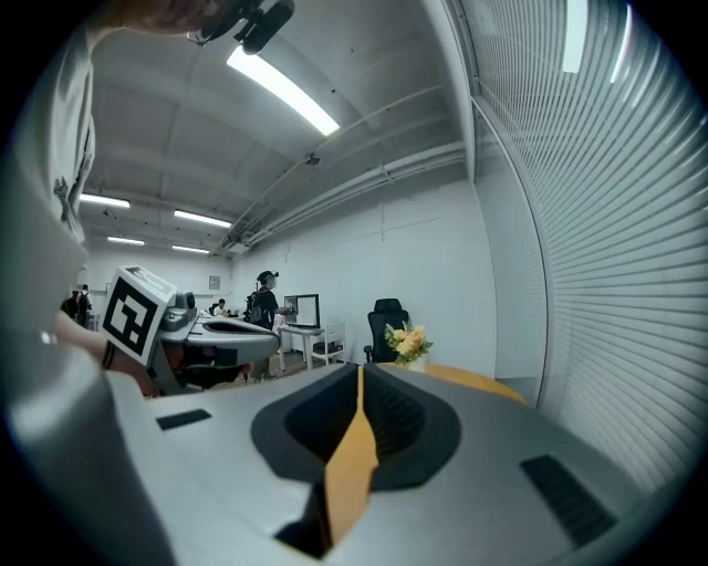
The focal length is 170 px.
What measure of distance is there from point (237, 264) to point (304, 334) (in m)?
5.254

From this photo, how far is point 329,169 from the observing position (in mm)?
2739

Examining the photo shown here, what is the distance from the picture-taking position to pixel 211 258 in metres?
4.837

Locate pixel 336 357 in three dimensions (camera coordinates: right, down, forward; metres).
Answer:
(-0.396, 1.261, 2.604)

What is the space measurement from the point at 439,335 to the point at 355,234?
1.975 metres

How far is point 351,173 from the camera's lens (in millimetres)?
2704

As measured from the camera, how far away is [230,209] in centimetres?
350.9

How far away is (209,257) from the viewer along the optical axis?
15.662ft

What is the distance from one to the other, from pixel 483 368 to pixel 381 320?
1.373m

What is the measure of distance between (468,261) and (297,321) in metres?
2.402

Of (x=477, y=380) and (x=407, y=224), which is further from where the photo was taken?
(x=407, y=224)

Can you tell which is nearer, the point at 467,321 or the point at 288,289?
the point at 467,321

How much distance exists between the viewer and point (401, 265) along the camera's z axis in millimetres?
2261

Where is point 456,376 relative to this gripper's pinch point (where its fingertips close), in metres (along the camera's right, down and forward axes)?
(0.495, 0.433, 0.612)

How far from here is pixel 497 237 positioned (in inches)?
46.17

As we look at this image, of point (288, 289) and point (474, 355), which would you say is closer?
point (474, 355)

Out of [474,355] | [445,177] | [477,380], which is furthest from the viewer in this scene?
[445,177]

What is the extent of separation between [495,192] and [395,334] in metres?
1.304

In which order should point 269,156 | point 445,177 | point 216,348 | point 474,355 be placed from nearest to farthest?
point 216,348
point 474,355
point 445,177
point 269,156

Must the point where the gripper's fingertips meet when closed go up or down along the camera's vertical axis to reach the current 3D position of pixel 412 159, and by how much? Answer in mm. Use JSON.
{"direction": "up", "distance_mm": 1501}

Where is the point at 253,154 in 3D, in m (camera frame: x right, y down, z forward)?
(-1.892, -2.259, 2.227)

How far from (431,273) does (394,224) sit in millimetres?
906

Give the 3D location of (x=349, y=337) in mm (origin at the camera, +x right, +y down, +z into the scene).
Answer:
(-193, 926, 2659)

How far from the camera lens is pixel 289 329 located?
230.6 centimetres

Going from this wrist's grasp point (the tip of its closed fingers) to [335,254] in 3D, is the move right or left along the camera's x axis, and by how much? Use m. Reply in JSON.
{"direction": "left", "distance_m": 0.437}

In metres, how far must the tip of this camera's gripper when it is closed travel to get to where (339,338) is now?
2.203

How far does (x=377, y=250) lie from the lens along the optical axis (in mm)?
2476
